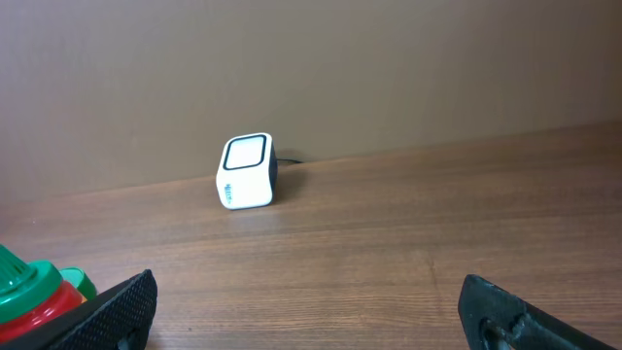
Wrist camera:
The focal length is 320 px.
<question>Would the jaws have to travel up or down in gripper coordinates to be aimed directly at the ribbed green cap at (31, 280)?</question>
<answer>Down</answer>
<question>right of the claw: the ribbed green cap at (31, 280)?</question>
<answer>Nope</answer>
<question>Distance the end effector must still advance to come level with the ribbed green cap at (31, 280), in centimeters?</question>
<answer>Roughly 12.2 cm</answer>
